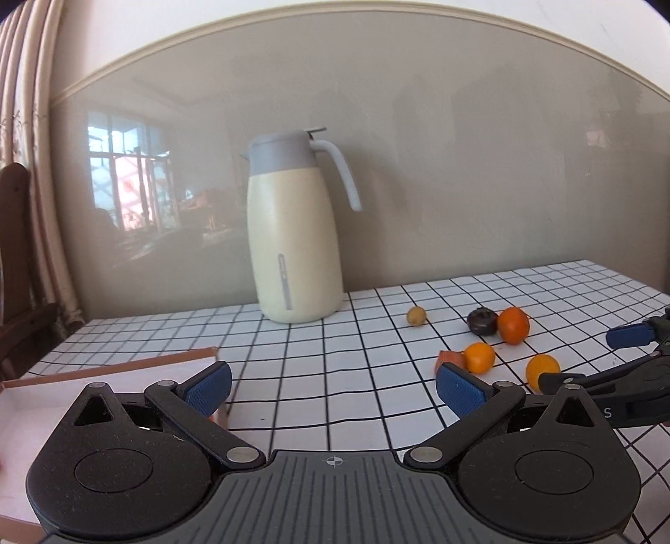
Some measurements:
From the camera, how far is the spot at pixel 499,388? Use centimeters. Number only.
9.0
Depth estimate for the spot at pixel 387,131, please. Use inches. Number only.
20.2
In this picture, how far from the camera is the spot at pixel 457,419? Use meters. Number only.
0.236
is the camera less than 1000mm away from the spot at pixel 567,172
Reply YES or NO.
YES
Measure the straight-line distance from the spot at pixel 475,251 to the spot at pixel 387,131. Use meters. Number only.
0.290
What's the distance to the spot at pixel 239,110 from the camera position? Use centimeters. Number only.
49.2
